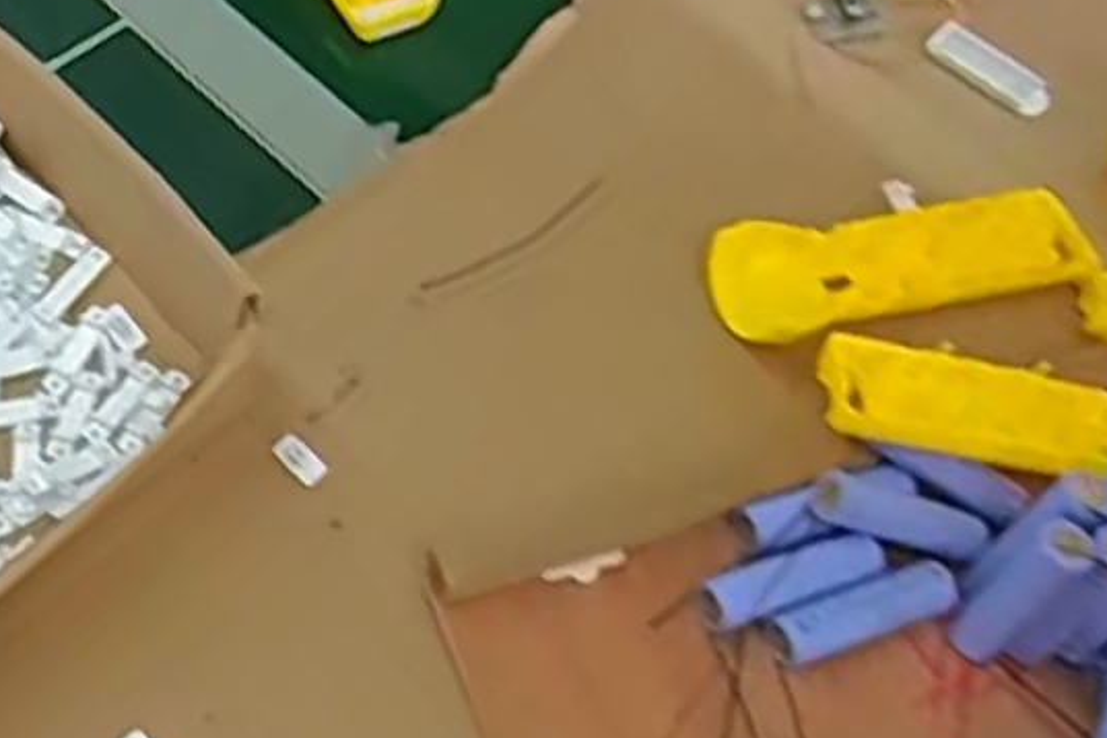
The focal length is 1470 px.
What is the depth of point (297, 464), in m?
0.533
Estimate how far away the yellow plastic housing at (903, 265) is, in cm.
59.9
